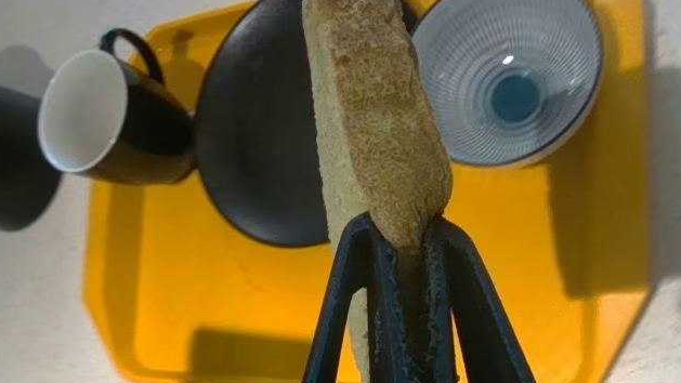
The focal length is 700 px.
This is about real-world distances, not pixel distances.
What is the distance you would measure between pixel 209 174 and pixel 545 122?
0.252 m

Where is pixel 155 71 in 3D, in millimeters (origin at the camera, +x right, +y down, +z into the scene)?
(-144, -92, 560)

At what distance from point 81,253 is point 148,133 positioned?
0.170 metres

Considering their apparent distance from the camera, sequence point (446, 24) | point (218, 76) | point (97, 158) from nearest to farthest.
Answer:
1. point (446, 24)
2. point (97, 158)
3. point (218, 76)

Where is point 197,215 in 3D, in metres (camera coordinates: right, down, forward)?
(-0.114, 0.020, 0.562)

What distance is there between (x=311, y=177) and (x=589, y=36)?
8.19 inches

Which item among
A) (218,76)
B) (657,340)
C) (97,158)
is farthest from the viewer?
(218,76)

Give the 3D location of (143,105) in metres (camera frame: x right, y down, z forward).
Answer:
(-0.139, -0.060, 0.504)

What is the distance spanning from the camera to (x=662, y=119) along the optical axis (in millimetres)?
413

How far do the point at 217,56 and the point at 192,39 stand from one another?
0.189 ft

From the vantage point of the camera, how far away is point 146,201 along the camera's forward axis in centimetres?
59.1

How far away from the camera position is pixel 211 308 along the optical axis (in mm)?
535

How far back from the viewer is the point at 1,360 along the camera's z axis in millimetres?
641

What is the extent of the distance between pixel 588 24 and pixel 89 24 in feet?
1.548

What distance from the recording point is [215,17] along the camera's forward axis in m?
0.583

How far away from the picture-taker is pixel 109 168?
504 millimetres

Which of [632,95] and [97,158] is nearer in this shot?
[632,95]

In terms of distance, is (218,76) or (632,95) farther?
(218,76)

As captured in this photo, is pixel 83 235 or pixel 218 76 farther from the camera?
pixel 83 235

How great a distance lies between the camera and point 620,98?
40.0 centimetres

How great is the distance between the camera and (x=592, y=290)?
39.3 centimetres

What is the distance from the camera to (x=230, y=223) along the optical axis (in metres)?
0.523

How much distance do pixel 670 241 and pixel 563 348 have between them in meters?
0.085
